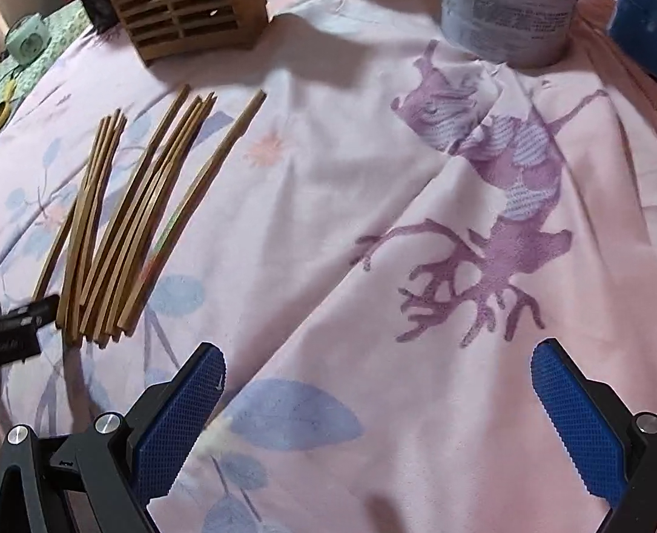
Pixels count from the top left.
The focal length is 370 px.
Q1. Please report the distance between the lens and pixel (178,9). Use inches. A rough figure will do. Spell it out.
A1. eleven inches

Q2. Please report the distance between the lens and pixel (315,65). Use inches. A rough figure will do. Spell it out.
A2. eleven inches

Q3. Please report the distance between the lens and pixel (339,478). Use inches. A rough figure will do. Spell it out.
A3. six inches

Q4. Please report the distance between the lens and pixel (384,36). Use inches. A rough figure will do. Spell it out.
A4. eleven inches

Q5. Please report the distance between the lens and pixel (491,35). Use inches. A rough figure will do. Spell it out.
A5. nine inches

